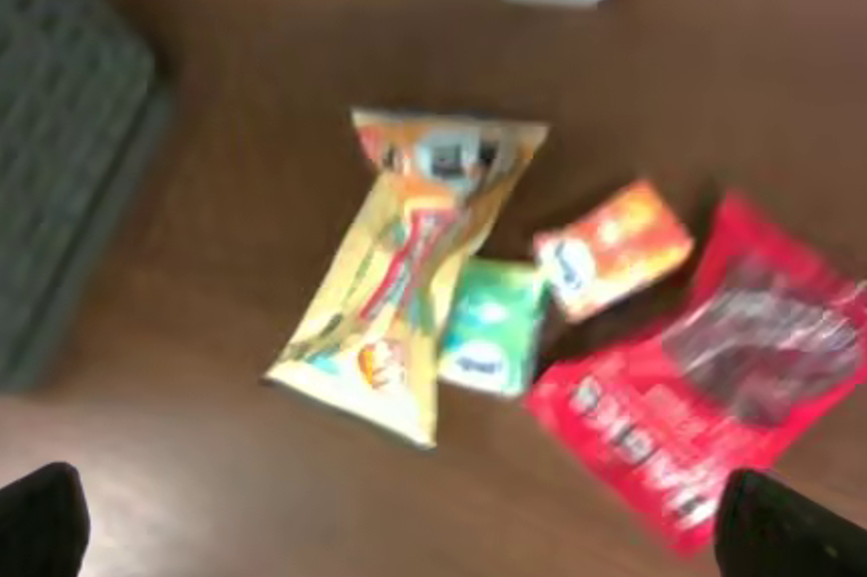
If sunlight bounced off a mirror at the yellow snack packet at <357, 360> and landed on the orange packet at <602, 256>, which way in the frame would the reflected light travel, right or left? right
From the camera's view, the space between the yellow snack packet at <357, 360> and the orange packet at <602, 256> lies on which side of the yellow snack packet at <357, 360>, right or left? right
